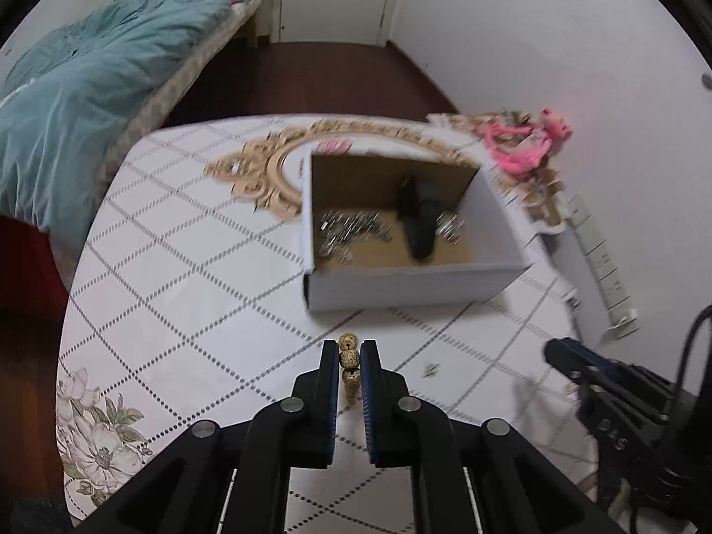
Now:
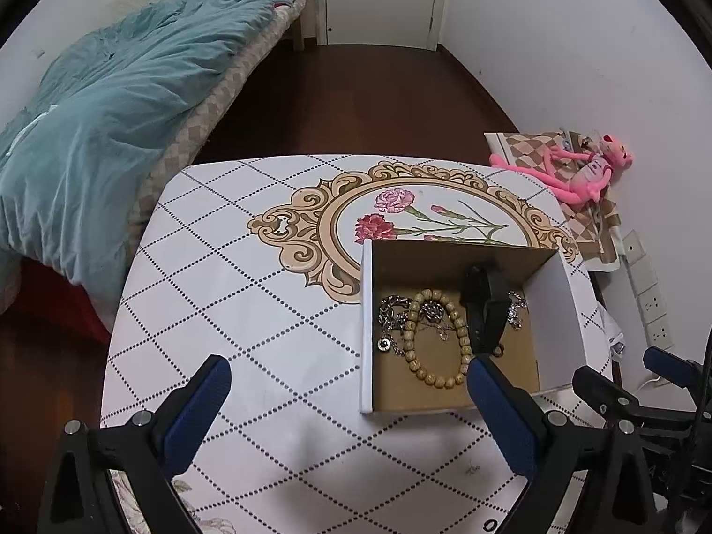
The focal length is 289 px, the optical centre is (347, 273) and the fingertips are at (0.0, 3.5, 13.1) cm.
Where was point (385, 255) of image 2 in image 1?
[322, 172]
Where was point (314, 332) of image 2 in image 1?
[262, 246]
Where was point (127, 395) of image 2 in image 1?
[85, 328]
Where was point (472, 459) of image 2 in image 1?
[430, 361]
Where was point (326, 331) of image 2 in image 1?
[273, 242]
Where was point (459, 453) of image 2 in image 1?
[414, 353]
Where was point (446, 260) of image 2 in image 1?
[381, 180]
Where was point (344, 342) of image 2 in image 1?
[289, 250]
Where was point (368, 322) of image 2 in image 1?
[307, 218]
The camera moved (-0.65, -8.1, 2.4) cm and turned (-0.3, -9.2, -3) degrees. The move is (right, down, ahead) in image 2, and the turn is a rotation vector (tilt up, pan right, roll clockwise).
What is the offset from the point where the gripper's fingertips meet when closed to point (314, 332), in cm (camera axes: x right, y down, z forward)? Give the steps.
Match in image 1: (262, 246)
Lens distortion: small
Without the rotation = (262, 246) rotated by (0.3, 9.2, 3) degrees = (312, 242)
Disparity in y = 242 - 332 = -90 px
Pixels from centre = 242 - 273 = -31 px
Depth = (focal length · move down - pixels from centre · move ahead) / disparity = (289 · (-8.1) - (-31) · 2.4) / (-90) = (-2340.9 - (-74.4)) / (-90) = -2266.5 / (-90) = 25.2 cm
Right of the camera ≈ -2.9 cm
Down from the camera ≈ 5.3 cm
Offset = (right, down, depth) - fingertips = (-2.9, 5.3, 25.2) - (0.0, 3.5, 13.1) = (-2.9, 1.8, 12.1) cm
If I closed now, would that point be between the fingertips? no
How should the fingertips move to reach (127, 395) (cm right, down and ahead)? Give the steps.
Match in image 1: (85, 328)
Lens distortion: too large to triangulate
Estimated depth ≈ 20.4 cm
Right of the camera ≈ -21.7 cm
Down from the camera ≈ 12.2 cm
Offset = (right, down, depth) - fingertips = (-21.7, 12.2, 20.4) - (0.0, 3.5, 13.1) = (-21.7, 8.7, 7.3) cm
If I closed now, would that point be between the fingertips? no
